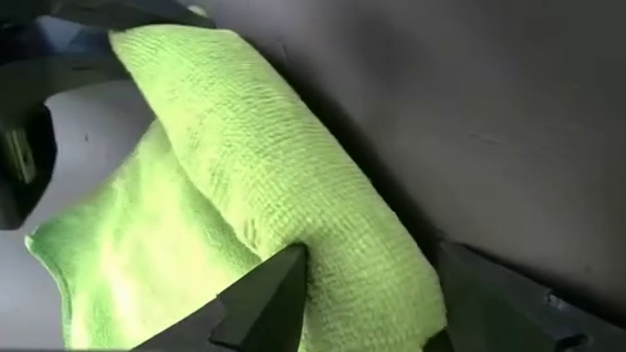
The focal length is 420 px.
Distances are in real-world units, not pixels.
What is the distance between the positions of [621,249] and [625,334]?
35 mm

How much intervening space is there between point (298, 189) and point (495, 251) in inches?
2.16

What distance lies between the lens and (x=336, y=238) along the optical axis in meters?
0.110

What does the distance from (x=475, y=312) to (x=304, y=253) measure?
1.62 inches

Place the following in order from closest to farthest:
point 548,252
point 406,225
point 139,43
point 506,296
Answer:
point 506,296 < point 548,252 < point 406,225 < point 139,43

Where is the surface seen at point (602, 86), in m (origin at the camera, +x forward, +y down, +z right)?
(0.092, -0.021, 0.067)

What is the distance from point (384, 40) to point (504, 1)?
0.131ft

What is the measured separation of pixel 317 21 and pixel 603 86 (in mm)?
106

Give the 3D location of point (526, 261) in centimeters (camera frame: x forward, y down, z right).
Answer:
(9.6, 2.1, 5.1)

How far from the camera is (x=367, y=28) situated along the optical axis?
0.147 meters

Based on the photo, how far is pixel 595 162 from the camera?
9.0 cm

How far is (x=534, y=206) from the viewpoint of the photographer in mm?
97

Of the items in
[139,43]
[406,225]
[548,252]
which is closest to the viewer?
[548,252]

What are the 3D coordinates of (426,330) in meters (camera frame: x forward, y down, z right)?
(0.103, 0.040, 0.029)

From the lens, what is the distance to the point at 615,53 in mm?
92

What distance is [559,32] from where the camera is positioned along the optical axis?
10.1 cm

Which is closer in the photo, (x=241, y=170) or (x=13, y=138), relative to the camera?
(x=241, y=170)

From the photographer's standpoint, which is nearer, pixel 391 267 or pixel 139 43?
pixel 391 267

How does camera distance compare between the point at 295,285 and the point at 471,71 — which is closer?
the point at 295,285

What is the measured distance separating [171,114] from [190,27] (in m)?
0.042

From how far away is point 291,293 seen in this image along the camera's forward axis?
0.080m

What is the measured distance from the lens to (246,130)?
0.132 meters

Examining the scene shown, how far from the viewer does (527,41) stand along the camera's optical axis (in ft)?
0.348
